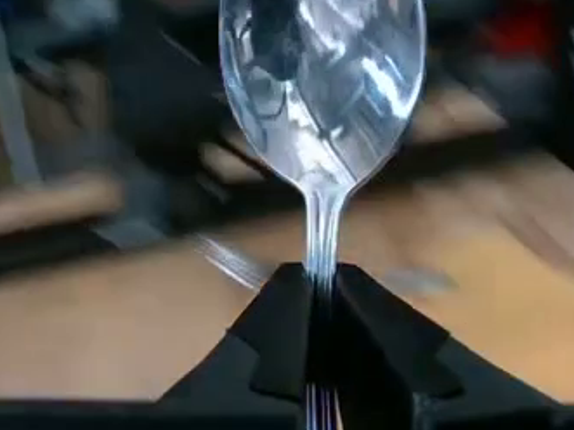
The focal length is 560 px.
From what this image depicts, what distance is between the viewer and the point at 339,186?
104mm

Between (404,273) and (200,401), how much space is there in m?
0.39

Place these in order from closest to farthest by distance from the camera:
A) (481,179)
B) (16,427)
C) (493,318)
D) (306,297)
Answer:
(16,427), (306,297), (493,318), (481,179)

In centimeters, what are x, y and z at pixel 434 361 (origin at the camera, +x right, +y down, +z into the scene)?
(1.8, 1.8, 6.9)

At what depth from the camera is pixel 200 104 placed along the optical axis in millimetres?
459

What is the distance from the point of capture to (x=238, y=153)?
545 mm

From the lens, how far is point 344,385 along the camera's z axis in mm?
86

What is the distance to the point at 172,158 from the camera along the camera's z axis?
496 millimetres

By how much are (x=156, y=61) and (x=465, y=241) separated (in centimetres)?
28.4

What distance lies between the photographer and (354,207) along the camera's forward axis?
1.713 feet

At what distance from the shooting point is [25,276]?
516 millimetres

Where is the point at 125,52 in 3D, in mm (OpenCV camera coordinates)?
(-128, -129, 433)

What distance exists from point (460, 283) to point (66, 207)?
41.1 cm

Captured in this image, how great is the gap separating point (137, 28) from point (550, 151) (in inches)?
15.44

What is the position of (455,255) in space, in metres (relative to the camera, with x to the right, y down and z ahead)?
(0.126, 0.030, 0.434)

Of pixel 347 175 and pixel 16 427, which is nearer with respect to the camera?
pixel 16 427

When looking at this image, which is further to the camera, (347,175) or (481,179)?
(481,179)

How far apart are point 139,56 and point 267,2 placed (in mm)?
360

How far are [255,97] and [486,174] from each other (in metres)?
0.47

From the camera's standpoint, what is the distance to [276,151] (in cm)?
10.7

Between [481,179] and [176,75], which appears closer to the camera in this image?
[176,75]

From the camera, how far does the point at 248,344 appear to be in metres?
0.07

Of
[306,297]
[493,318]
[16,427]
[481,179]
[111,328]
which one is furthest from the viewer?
[481,179]
